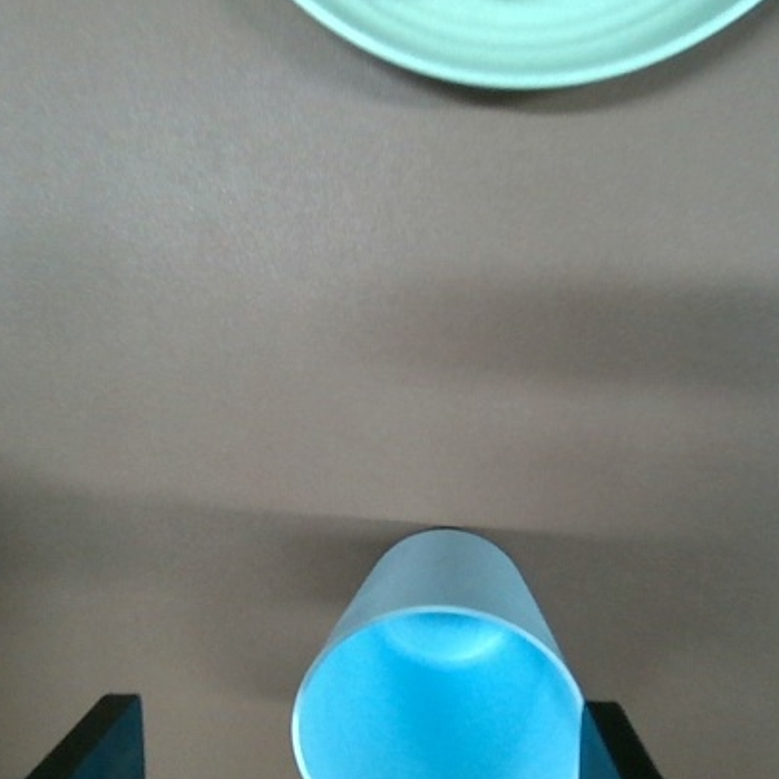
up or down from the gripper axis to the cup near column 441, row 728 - down
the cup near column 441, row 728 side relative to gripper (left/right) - right
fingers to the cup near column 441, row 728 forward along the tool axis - 70 millimeters
